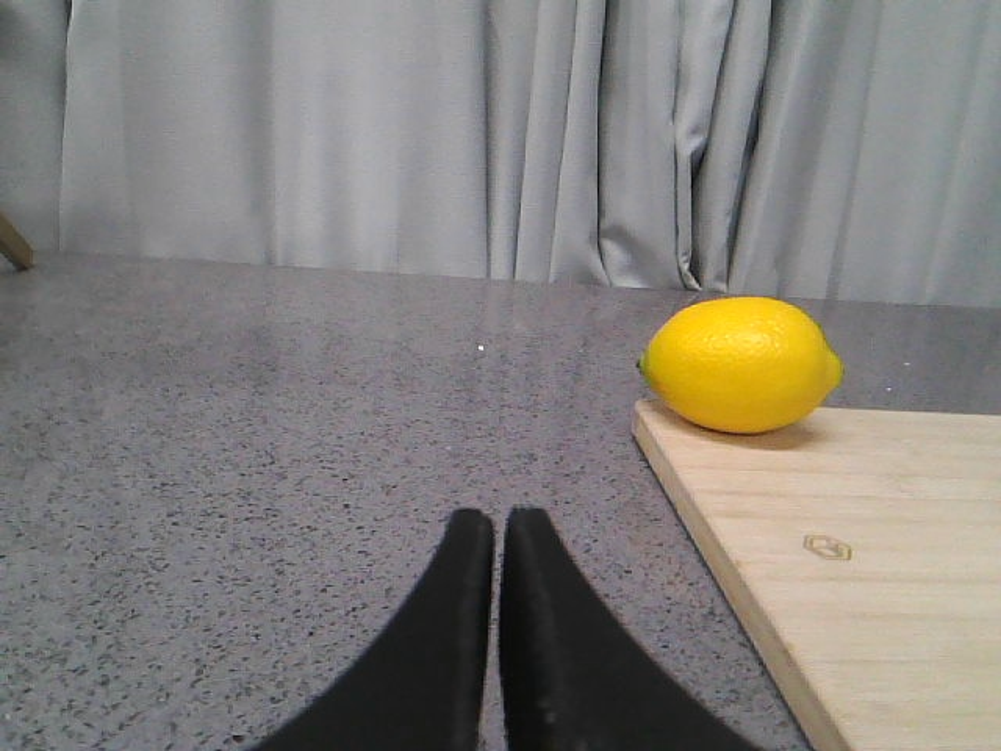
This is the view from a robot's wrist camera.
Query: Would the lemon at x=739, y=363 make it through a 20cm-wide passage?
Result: Yes
